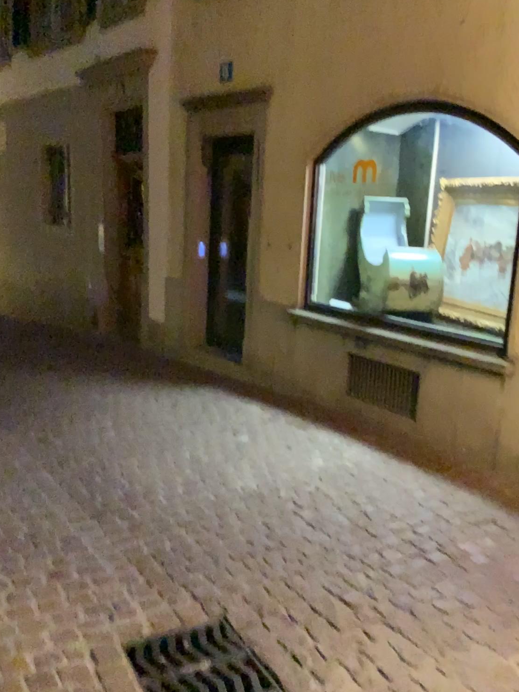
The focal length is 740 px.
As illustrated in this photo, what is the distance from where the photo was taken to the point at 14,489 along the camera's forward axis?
4001 millimetres

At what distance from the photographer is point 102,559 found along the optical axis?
3197 mm

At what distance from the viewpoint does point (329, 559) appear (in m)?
3.22

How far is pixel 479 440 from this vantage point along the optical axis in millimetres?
4281

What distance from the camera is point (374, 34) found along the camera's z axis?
15.5 feet

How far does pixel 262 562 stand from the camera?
10.4ft

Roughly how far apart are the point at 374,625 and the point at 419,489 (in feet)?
4.81

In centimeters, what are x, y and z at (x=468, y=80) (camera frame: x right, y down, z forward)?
(119, -151, 418)

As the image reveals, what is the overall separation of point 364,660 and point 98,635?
0.92 metres

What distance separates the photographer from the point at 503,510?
381 cm

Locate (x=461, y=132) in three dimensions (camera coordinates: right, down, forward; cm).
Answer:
(135, -142, 490)

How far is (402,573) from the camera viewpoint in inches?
122

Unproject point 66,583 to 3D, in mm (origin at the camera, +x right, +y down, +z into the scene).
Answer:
(-760, 939, 2978)

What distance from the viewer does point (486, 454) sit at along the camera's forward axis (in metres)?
4.24
